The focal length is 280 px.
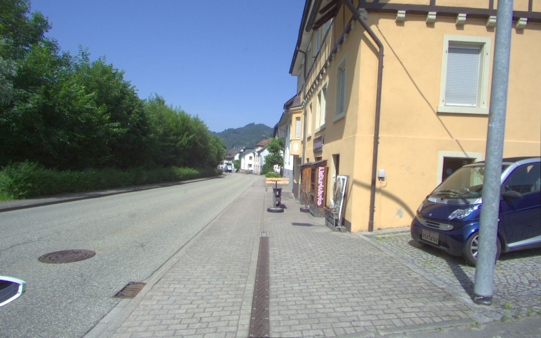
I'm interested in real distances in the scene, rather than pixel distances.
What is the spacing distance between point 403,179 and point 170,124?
33666 millimetres

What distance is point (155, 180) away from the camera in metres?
25.0

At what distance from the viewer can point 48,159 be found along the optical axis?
15.7 meters

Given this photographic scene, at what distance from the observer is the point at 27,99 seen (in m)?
13.2

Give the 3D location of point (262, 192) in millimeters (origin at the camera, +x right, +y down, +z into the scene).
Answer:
(-682, 1385, 21958)

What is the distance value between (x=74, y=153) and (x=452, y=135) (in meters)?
20.4

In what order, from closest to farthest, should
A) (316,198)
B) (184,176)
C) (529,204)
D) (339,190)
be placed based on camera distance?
(529,204) < (339,190) < (316,198) < (184,176)

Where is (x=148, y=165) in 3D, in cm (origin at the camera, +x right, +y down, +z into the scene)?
(-1477, -99, 3340)

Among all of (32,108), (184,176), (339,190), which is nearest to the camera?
(339,190)

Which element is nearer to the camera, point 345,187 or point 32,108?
point 345,187

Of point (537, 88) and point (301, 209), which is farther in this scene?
point (301, 209)

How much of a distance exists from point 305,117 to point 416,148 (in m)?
11.2

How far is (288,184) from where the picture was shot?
1085 inches

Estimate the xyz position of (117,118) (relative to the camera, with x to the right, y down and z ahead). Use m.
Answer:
(-11.06, -3.87, 19.91)

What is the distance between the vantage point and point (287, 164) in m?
30.9

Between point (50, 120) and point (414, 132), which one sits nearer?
point (414, 132)

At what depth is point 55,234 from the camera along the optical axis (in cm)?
612

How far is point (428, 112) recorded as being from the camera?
6.79 metres

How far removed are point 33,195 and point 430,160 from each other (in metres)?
15.1

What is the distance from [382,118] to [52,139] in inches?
621

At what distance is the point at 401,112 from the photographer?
6.80 meters

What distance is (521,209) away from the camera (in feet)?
13.4

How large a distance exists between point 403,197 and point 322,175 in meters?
3.05
